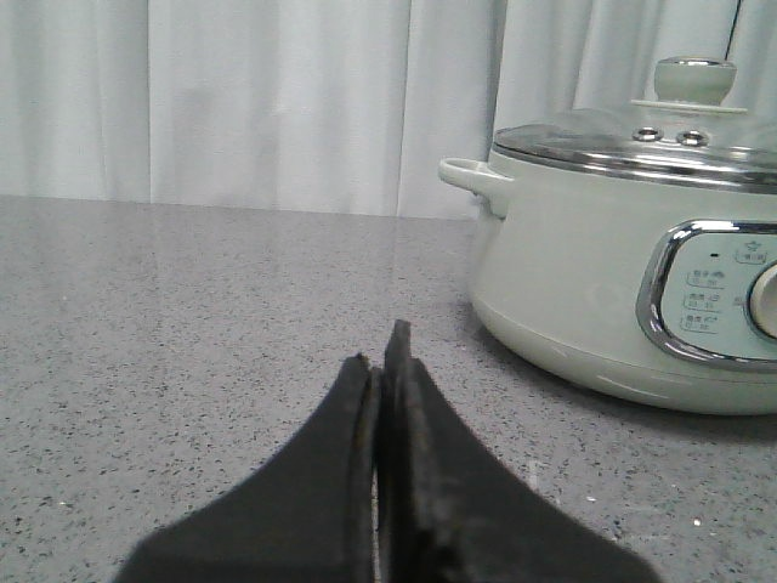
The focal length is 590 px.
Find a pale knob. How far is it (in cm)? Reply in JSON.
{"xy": [692, 79], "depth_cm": 36.3}
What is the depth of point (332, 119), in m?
0.747
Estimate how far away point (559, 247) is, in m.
0.326
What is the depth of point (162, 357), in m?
0.365
